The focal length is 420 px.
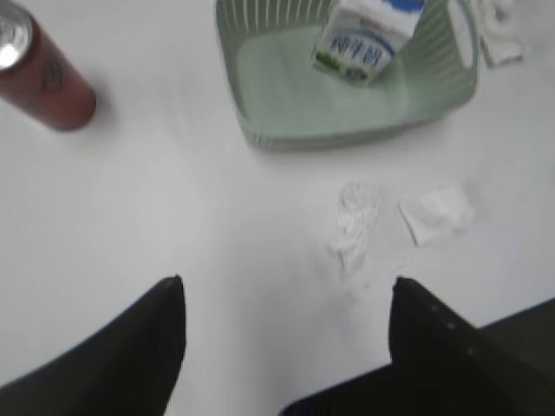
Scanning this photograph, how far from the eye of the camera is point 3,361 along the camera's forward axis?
36.0 cm

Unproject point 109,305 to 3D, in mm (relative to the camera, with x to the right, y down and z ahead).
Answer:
(-149, 96, 375)

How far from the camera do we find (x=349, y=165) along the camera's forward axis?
1.361ft

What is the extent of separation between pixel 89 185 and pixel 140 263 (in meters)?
0.09

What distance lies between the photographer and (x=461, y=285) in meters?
0.41

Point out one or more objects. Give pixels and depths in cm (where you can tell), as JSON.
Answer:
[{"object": "milk", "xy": [364, 39], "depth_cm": 35.6}, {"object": "basket", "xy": [286, 130]}]

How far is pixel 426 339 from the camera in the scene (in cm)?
9.3

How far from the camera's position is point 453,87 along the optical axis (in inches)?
14.98

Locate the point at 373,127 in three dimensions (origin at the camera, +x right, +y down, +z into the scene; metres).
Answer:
(0.077, -0.057, 0.353)

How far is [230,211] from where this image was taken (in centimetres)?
39.7

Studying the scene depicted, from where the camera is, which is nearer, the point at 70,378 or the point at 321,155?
the point at 70,378

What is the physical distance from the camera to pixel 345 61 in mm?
395

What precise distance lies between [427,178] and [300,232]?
13.8 cm

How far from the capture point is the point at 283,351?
0.38 meters

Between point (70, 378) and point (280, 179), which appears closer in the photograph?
point (70, 378)

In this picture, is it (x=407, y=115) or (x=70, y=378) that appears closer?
(x=70, y=378)

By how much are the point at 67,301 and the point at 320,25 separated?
13.95 inches

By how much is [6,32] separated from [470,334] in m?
0.30
